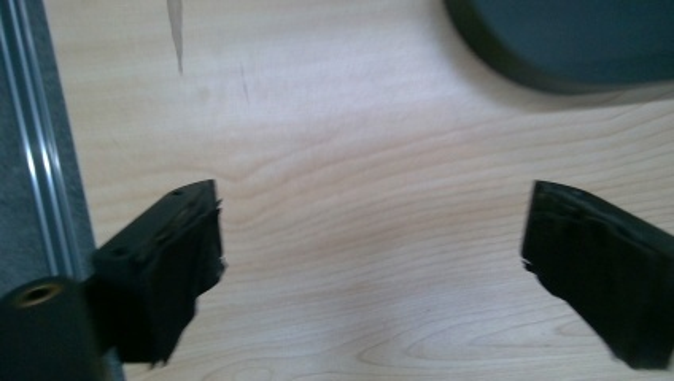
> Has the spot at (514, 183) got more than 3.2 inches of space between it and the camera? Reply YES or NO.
YES
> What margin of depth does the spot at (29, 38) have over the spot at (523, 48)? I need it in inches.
26.5 inches
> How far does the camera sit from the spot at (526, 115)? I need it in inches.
7.5 inches
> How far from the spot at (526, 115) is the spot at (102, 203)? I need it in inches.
9.8 inches
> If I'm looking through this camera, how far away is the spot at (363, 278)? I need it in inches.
7.9 inches
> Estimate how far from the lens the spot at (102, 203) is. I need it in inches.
8.0 inches
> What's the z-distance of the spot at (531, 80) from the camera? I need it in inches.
7.1 inches
